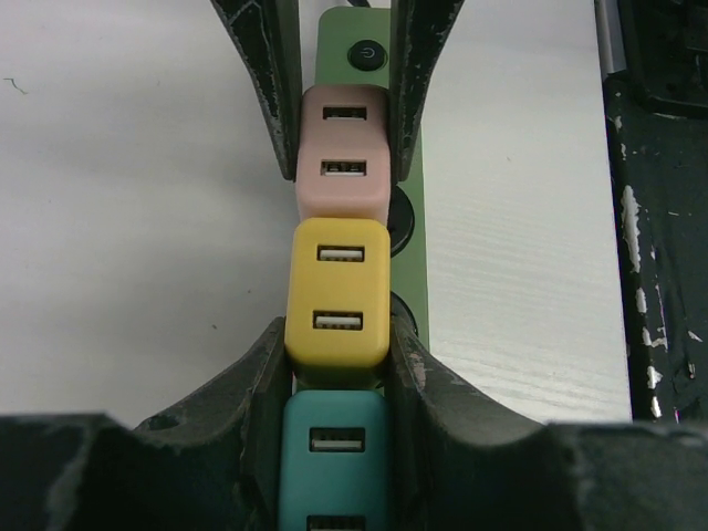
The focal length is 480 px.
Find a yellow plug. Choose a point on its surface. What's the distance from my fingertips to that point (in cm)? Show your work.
Where the fingertips would meet: at (339, 327), depth ≈ 14.9 cm
Yellow plug: at (336, 340), depth ≈ 11.3 cm
Forward = object depth - fingertip depth = 11.3 - 14.9 = -3.6 cm
Right of the fingertips ≈ 0.0 cm
Down from the fingertips ≈ -0.1 cm
Straight-line distance = √(forward² + right² + down²) = √((-3.6)² + 0.0² + (-0.1)²) = 3.6 cm
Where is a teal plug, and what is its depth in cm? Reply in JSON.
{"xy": [336, 431], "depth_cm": 10.6}
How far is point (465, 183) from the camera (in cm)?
23.2
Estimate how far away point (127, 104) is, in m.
0.242
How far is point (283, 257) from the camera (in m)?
0.211
